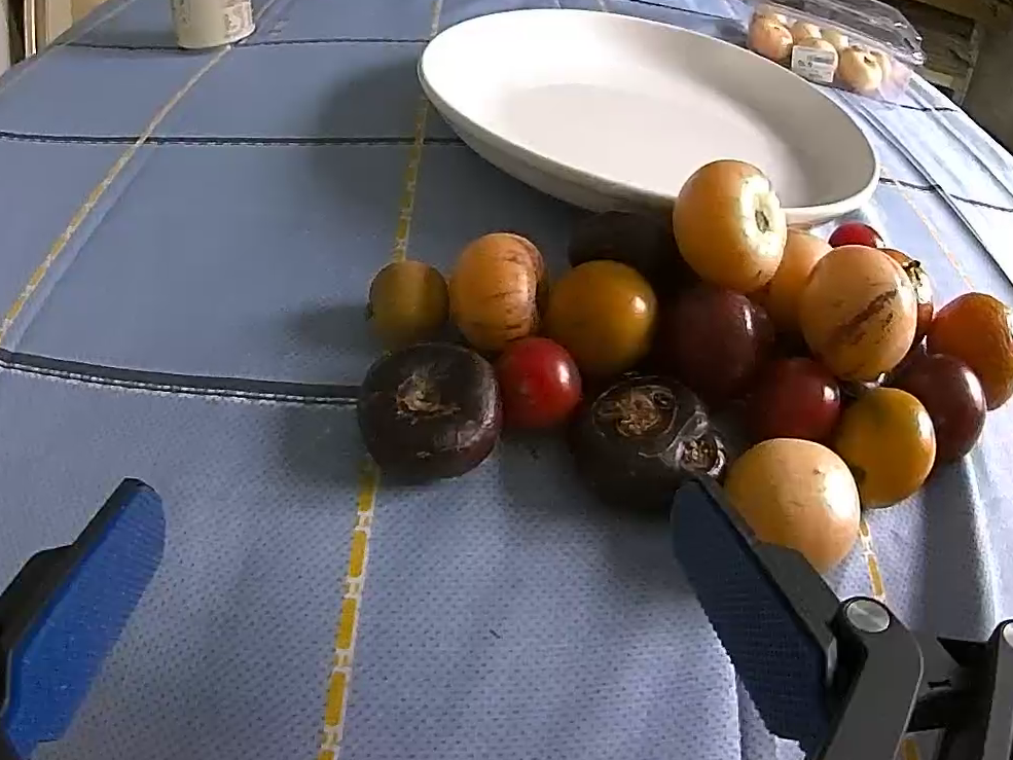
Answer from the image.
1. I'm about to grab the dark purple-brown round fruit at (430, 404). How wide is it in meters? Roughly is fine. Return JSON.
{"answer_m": 0.04}
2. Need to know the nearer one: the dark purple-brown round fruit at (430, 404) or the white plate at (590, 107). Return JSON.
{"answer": "dark purple-brown round fruit"}
